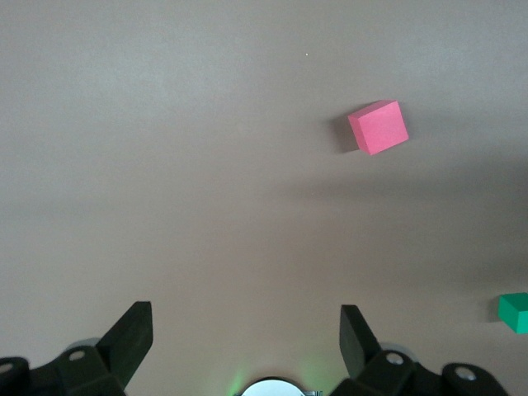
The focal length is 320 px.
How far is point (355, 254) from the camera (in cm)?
58.7
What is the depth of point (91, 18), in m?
0.469
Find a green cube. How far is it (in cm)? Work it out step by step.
Pixel: (512, 304)
Edges: (513, 294), (513, 330)
Apparent size = 330 − 294 = 36 px
True size ≈ 6.6 cm
Distance from the camera = focal length × true size / apparent size = 320 × 6.6 / 36 = 58.7 cm
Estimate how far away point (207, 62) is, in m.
0.487
